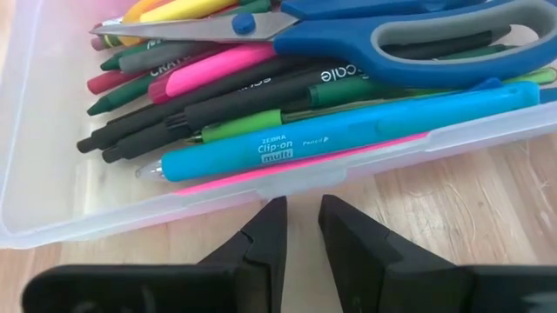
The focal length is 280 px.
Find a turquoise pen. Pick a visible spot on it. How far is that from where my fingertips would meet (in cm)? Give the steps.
Where the fingertips would meet: pixel (307, 207), depth ≈ 10.9 cm
Turquoise pen: pixel (351, 129), depth ≈ 9.8 cm
Forward = object depth − fingertip depth = 9.8 − 10.9 = -1.1 cm
Right of the fingertips ≈ 1.4 cm
Down from the fingertips ≈ -2.9 cm
Straight-line distance = √(forward² + right² + down²) = √((-1.1)² + 1.4² + (-2.9)²) = 3.4 cm
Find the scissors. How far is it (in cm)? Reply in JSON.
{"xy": [341, 29], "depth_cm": 10.5}
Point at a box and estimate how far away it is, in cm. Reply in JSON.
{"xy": [74, 198], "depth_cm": 12.9}
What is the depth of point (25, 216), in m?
0.113
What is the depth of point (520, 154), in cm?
11.1
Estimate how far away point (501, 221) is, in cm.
10.5
